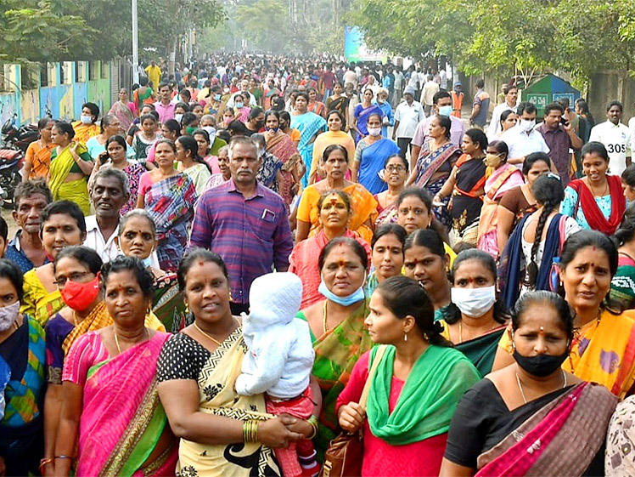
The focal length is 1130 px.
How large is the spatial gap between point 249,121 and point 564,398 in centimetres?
971

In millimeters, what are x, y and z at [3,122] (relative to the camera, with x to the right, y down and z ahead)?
(-7038, -2590, 25287)

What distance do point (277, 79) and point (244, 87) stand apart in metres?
17.7

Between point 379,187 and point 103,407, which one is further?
point 379,187

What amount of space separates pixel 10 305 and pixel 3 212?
1171cm

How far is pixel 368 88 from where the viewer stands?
1751 cm

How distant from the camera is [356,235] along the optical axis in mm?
7050

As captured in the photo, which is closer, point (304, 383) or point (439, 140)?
point (304, 383)

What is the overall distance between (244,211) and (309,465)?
10.6 ft

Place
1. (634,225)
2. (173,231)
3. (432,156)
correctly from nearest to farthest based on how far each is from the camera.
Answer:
(634,225)
(173,231)
(432,156)

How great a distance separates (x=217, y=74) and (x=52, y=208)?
42.0m

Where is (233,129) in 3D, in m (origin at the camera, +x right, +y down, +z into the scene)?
(-0.90, -1.15, 11.98)

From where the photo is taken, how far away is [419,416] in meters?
3.86

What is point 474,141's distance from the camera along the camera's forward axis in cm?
959

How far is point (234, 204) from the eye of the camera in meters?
7.29

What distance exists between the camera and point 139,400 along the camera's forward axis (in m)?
4.27

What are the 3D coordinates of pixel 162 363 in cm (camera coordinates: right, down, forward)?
(-57, 46, 417)

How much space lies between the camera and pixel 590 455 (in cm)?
363

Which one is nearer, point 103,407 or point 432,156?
point 103,407

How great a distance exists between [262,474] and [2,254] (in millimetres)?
2494

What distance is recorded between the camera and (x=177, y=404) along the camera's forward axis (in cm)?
407

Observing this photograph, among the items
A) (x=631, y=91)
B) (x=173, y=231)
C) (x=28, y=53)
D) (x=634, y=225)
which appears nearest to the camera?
(x=634, y=225)

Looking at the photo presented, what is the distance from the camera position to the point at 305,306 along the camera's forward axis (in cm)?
609
